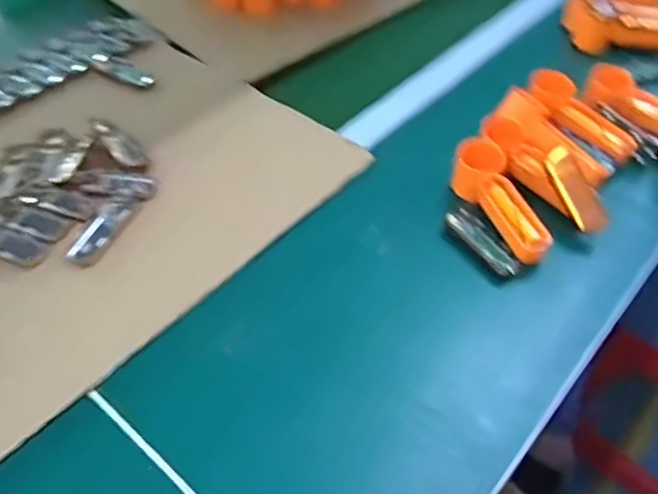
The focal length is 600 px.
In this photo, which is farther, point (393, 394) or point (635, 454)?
point (635, 454)

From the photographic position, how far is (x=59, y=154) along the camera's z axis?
0.64m

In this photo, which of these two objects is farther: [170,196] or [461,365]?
[170,196]

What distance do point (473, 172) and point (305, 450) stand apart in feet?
0.95

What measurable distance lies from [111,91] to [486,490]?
1.878ft

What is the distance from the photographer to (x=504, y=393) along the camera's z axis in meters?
0.47

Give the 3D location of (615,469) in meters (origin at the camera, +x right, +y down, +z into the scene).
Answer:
(0.474, 0.368, 0.975)

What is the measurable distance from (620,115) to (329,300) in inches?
14.75

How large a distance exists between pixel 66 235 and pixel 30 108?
0.21m

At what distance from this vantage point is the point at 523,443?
457 mm

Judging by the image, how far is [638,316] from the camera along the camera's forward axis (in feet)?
2.51

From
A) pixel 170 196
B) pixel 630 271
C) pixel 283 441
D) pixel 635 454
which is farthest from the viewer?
pixel 635 454

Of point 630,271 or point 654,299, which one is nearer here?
point 630,271

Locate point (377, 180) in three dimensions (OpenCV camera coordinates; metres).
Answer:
(0.047, -0.065, 0.590)

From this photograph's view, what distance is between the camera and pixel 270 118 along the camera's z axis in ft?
2.12

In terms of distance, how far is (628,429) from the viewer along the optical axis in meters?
1.24

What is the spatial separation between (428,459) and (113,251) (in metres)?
0.34

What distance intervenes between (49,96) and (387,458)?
54.2 centimetres

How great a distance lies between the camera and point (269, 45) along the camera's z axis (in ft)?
2.51

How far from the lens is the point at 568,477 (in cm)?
100.2

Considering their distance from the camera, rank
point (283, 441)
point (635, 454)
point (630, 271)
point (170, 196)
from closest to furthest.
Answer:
point (283, 441)
point (630, 271)
point (170, 196)
point (635, 454)

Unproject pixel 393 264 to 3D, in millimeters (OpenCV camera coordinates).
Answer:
(56, 16, 520)

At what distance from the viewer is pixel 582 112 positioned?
0.62m
